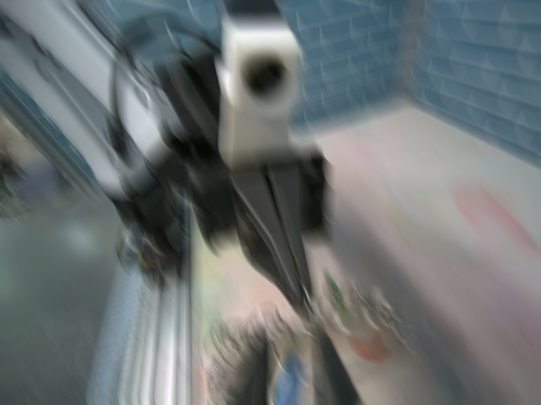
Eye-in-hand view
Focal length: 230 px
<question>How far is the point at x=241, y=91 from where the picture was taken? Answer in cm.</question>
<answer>10 cm</answer>
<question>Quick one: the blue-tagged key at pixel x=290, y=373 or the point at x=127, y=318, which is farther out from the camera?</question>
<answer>the point at x=127, y=318</answer>
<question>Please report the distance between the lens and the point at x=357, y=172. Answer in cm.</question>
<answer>52 cm</answer>
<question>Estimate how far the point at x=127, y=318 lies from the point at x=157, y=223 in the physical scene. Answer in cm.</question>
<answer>15 cm</answer>
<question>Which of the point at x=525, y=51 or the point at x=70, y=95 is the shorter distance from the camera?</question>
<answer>the point at x=70, y=95</answer>
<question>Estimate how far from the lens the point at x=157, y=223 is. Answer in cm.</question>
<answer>43 cm</answer>
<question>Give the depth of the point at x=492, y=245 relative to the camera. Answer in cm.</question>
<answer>33 cm</answer>
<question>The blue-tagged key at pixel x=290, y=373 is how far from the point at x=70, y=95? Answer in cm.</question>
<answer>35 cm</answer>
